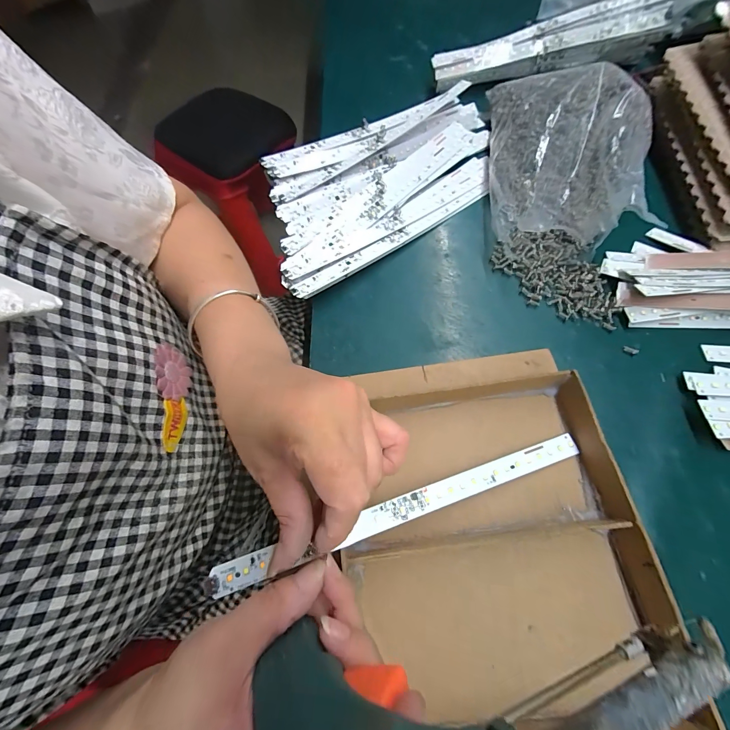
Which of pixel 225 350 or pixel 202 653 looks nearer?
pixel 202 653

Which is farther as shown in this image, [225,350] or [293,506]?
[225,350]

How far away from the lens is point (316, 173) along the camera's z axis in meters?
0.39

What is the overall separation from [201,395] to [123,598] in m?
0.13

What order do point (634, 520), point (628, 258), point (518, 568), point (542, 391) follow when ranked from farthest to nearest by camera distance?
1. point (628, 258)
2. point (542, 391)
3. point (518, 568)
4. point (634, 520)

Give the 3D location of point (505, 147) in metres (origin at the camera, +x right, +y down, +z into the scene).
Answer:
(0.162, -0.252, 0.372)

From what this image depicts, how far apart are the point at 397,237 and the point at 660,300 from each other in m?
0.26

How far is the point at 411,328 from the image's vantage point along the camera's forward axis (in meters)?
0.33

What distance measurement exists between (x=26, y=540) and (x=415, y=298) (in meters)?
0.32

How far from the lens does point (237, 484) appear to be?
1.036 ft

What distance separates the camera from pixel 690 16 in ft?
1.44

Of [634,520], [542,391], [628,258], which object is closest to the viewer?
[634,520]

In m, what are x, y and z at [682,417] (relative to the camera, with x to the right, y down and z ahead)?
(0.265, 0.044, 0.268)

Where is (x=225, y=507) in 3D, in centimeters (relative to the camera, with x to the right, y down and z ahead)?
(-13.7, 14.0, 31.6)

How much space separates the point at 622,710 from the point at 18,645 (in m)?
0.24

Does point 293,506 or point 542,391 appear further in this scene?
point 542,391

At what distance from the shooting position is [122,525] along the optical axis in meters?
0.19

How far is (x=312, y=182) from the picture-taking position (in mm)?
385

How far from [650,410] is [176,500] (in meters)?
0.38

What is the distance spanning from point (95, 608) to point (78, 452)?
91 millimetres

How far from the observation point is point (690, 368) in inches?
11.03

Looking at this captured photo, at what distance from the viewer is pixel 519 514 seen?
0.825ft

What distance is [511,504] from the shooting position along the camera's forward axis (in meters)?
0.26
